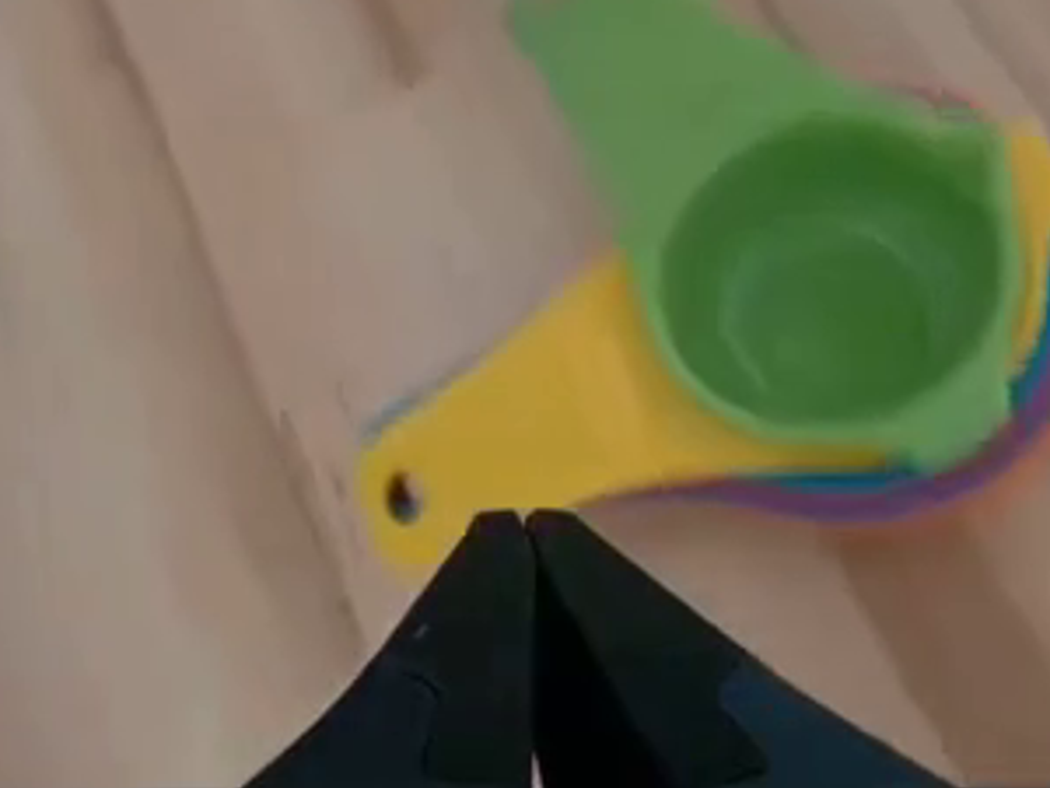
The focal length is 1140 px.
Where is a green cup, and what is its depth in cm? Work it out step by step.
Position in the image: (806, 194)
Edges: (680, 380), (824, 76)
Size in the image = √((824 − 680)² + (380 − 76)²) = 336 px
Physical size ≈ 6.1 cm
Distance from the camera = focal length × physical size ÷ size in the image = 1140 × 6.1 ÷ 336 = 20.7 cm
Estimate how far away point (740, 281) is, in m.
0.209
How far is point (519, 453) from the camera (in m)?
0.218
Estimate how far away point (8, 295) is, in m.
0.361
